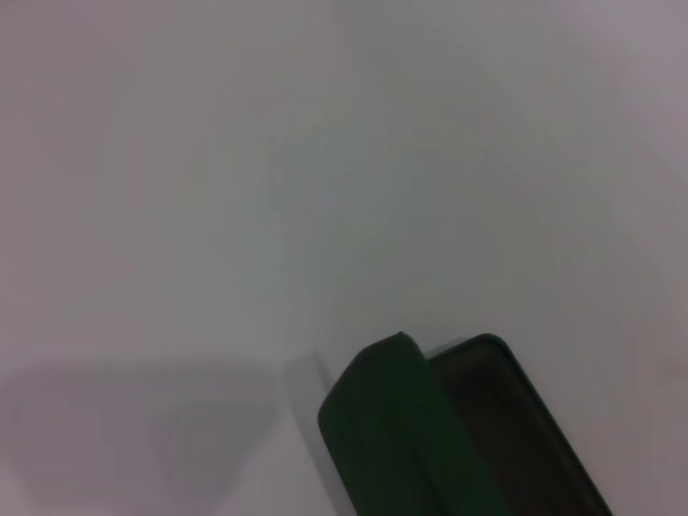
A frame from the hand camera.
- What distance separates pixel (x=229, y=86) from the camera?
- About 40.2 cm.
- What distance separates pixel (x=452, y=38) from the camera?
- About 41.3 cm.
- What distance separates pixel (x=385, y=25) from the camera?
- About 41.4 cm.
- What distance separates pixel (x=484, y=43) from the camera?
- About 41.2 cm.
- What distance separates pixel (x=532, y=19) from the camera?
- About 41.6 cm.
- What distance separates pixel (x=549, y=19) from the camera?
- About 41.5 cm.
